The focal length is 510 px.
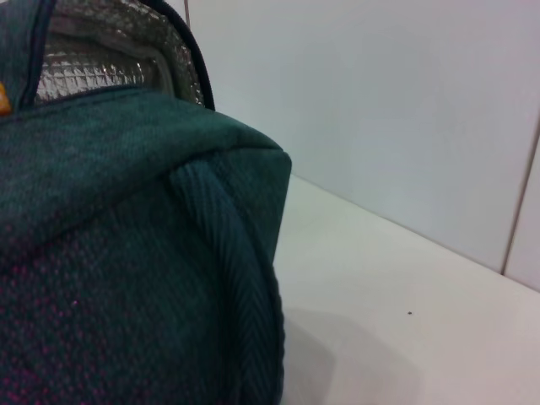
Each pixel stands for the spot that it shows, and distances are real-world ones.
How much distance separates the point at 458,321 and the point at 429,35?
174 millimetres

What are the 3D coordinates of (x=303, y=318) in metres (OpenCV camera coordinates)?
(0.017, 0.070, 0.314)

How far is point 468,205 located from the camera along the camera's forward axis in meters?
0.338

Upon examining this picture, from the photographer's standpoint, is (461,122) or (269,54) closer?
(461,122)

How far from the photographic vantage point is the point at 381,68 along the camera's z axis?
342 mm

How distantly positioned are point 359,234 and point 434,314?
0.316ft

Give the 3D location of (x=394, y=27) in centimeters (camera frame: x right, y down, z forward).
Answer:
(7.4, -11.1, 32.2)

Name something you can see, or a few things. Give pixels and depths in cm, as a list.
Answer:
- wall [380, 101]: 35.5 cm

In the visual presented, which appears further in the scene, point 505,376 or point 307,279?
point 307,279

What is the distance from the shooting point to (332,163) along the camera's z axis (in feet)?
1.371

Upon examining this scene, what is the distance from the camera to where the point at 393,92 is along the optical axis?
1.126 feet

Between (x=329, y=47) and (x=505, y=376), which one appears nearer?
(x=505, y=376)

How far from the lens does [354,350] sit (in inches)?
11.44

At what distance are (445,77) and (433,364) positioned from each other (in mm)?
168

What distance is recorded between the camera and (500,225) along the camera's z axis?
32.8cm

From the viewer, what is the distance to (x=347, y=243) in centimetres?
38.9

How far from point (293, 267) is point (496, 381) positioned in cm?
14.6

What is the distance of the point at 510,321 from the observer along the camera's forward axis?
1.032ft
